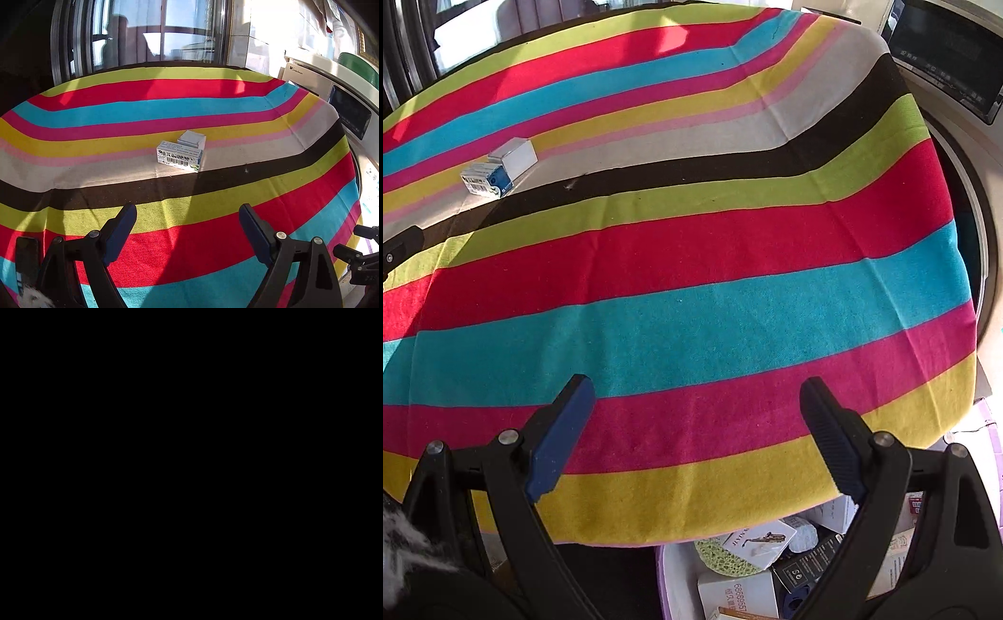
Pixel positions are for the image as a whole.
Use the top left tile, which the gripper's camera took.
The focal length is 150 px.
Query: Could you tell me how far apart the surface at (135,231) and the surface at (163,151) really are? (in cm) Roughly is fine.
Result: 13
Query: how much behind the surface at (137,254) is the surface at (163,151)
(in cm) Roughly is fine.
Result: 10
Query: camera distance: the surface at (188,128) less than the surface at (135,231)? Reply YES or NO.
Result: NO
Query: depth from camera for the surface at (169,276)
(in cm) Roughly is fine.
Result: 12
Query: The surface at (276,213) vs the surface at (119,243), which is nearer the lens?
Result: surface at (119,243)
Query: How far is the surface at (276,213) located from the surface at (188,128)? (in cm) Roughly is fine.
Result: 25
